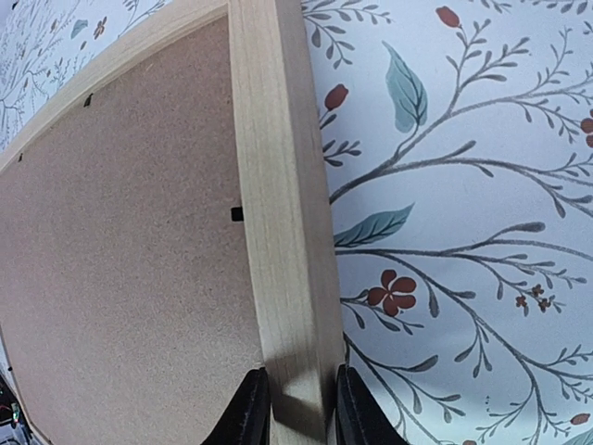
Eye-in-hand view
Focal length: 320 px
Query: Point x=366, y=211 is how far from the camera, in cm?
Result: 10.0 cm
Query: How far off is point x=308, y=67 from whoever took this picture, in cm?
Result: 10.1 cm
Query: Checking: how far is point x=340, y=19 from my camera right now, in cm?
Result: 9.9 cm
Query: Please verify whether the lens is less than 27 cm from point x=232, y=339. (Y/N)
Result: Y
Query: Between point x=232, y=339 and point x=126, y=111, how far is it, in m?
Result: 0.109 m
